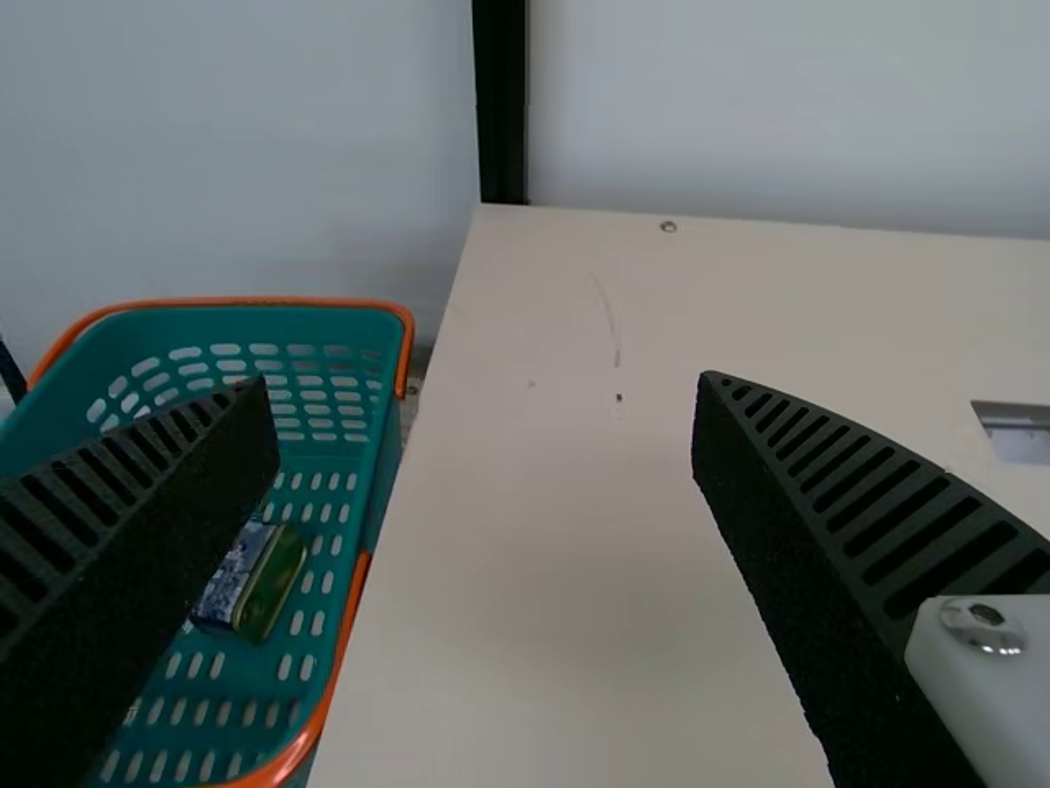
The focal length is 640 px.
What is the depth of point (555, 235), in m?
0.578
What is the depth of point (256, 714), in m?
0.444
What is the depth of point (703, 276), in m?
0.544
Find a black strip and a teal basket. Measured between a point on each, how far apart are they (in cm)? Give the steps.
Black strip: at (494, 164), depth: about 57.8 cm
Teal basket: at (223, 701), depth: about 44.9 cm
Offset across the image: about 46.2 cm
Depth offset = 57.8 - 44.9 = 12.9 cm
Total distance = sqrt(offset across the image^2 + depth offset^2) = sqrt(46.2^2 + 12.9^2) = 48.0 cm
